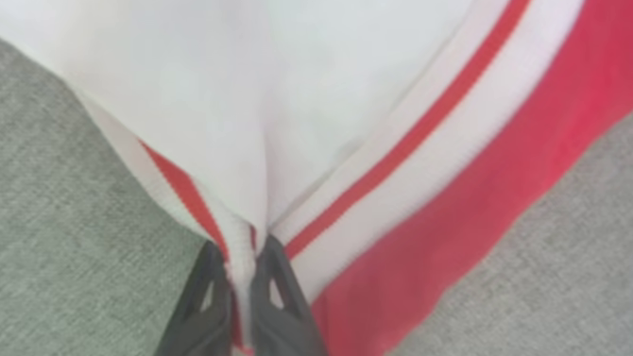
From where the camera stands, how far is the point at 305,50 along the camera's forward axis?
0.104 meters

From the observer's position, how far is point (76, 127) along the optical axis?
10.0cm

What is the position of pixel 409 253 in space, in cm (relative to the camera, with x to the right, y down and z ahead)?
(2.3, 1.9, 11.5)

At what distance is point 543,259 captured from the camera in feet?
0.418

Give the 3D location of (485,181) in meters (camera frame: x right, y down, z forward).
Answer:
(0.040, 0.001, 0.115)

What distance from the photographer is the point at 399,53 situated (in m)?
0.107

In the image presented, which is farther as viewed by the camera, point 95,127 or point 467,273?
point 467,273

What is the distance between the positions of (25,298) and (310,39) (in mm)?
92

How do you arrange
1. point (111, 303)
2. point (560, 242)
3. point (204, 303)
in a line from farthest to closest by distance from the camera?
point (560, 242) → point (111, 303) → point (204, 303)

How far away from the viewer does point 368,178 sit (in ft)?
0.364

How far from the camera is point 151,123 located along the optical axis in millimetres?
98

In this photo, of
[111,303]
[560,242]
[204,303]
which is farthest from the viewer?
[560,242]

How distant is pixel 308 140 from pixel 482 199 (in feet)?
0.147

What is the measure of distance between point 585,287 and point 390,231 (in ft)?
0.200

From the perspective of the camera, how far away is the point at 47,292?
104 millimetres

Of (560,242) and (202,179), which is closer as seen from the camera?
(202,179)

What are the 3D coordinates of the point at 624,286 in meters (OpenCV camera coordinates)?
(0.086, 0.031, 0.134)

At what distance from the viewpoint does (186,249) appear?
0.354ft

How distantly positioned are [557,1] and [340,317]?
0.088m

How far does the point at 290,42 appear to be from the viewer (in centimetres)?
10.4

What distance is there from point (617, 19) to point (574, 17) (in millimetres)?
12

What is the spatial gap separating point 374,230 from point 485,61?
0.045m
